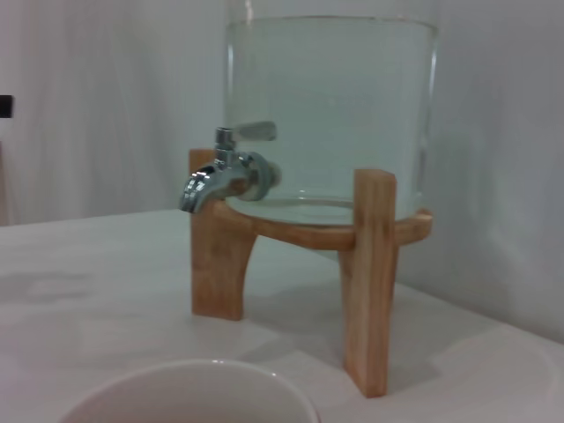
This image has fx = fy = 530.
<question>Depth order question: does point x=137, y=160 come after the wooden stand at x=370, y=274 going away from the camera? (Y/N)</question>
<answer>Y</answer>
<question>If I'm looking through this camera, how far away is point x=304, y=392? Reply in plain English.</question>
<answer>The camera is 0.347 metres from point x=304, y=392.</answer>
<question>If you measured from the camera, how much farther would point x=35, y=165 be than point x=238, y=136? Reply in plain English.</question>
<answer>Around 1.242 metres, I think.</answer>
